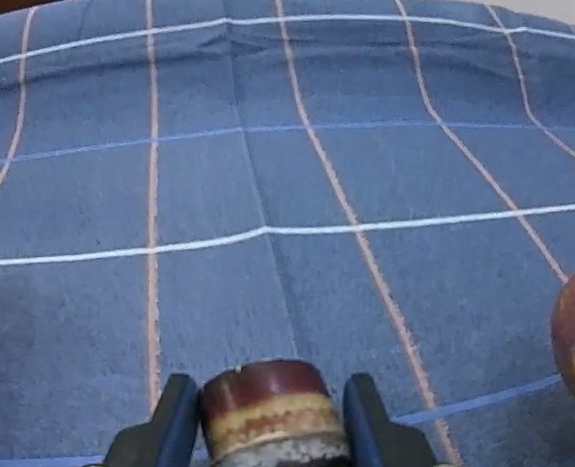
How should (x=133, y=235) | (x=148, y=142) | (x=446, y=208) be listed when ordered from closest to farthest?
1. (x=133, y=235)
2. (x=446, y=208)
3. (x=148, y=142)

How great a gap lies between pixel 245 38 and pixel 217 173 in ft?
0.376

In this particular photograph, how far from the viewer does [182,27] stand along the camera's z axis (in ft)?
0.954

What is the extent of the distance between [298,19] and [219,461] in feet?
0.935

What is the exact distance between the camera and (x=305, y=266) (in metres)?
0.191

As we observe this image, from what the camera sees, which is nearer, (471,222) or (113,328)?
(113,328)

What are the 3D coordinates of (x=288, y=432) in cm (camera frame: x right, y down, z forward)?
(0.0, 4.2, 9.5)

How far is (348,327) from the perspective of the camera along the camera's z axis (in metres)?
0.169

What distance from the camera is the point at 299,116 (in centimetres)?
28.4

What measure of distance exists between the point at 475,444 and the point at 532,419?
2.5cm

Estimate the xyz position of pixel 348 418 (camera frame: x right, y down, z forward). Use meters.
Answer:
(0.015, 0.043, 0.105)

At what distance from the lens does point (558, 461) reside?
0.419 feet

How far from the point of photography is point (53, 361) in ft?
0.489

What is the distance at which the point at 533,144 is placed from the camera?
28.7cm

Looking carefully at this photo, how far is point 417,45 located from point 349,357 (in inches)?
9.60

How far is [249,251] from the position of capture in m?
0.195

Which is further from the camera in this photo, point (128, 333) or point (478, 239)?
point (478, 239)

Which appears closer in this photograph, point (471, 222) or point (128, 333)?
point (128, 333)

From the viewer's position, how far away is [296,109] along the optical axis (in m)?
0.288

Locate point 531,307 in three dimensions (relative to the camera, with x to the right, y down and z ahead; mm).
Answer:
(102, 29, 179)

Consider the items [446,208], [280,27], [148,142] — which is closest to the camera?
[446,208]

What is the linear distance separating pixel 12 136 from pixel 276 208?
0.581 ft

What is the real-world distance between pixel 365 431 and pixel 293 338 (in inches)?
2.85
